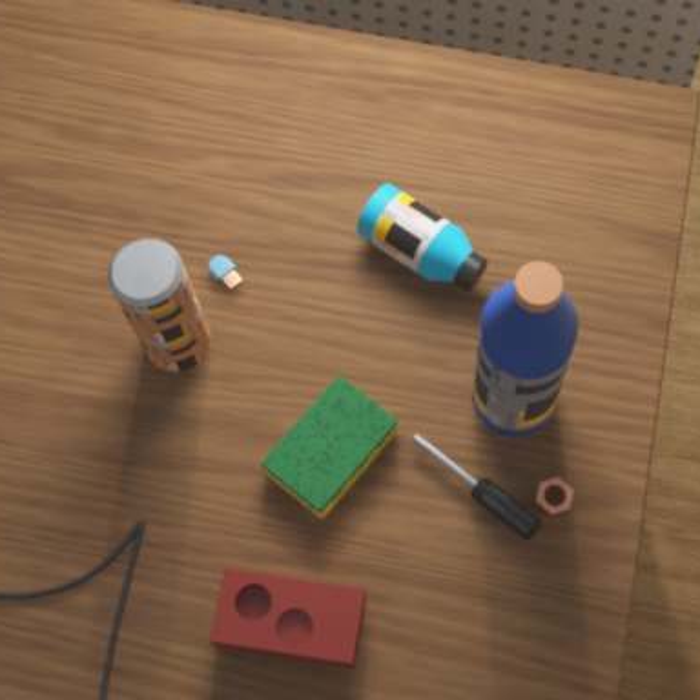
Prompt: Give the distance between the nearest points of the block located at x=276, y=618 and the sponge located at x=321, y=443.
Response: About 5.3 cm.

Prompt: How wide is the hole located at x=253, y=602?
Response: About 2.6 cm.

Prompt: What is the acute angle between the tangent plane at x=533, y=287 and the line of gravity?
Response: About 90 deg.

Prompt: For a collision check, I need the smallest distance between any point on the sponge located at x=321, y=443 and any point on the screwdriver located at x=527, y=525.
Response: About 1.5 cm.

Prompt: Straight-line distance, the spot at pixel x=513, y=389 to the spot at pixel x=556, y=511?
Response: About 11.6 cm.

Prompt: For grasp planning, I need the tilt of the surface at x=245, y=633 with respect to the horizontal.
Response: About 0 deg.

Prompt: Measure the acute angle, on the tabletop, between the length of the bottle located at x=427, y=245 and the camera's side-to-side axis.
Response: About 37 deg.

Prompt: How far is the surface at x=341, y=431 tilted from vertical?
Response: About 90 deg.

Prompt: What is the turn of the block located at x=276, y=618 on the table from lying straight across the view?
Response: About 10 deg.

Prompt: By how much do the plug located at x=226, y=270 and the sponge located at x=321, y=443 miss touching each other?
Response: About 12.1 cm.

